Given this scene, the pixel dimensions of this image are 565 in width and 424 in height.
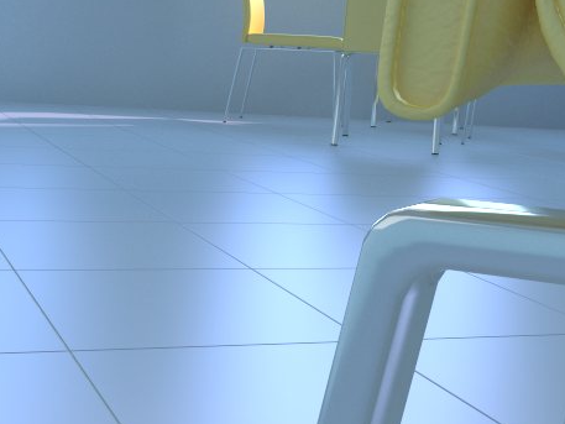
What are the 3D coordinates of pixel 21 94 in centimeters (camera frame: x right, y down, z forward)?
(-113, -51, 471)

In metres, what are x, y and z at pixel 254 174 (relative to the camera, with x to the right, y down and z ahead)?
(-0.07, -0.10, 2.81)

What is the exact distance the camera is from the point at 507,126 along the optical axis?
5677 mm

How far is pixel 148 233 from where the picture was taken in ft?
6.18

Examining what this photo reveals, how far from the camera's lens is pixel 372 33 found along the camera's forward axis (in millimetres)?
3777

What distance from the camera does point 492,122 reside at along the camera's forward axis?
5641 mm

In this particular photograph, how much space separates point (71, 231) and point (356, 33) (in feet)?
7.05

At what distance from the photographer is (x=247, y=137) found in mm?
3862

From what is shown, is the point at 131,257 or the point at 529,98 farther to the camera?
the point at 529,98

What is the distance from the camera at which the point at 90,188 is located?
7.71 feet

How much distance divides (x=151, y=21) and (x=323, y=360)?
3854 millimetres

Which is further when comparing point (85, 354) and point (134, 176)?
point (134, 176)

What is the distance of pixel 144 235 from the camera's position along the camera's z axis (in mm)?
1858

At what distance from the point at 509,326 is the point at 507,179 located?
5.87 feet

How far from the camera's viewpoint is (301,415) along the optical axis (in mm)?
1027

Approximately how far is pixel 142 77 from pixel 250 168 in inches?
82.5

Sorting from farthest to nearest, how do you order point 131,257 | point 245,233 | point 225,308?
point 245,233
point 131,257
point 225,308

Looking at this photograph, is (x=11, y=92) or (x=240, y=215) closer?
(x=240, y=215)

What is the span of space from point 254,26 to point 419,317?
445cm

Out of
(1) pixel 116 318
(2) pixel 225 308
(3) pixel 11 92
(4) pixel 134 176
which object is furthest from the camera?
(3) pixel 11 92

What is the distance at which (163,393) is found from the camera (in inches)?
41.6

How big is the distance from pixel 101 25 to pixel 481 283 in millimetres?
3429

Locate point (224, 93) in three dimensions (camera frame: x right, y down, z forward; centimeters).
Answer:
(-27, -55, 506)
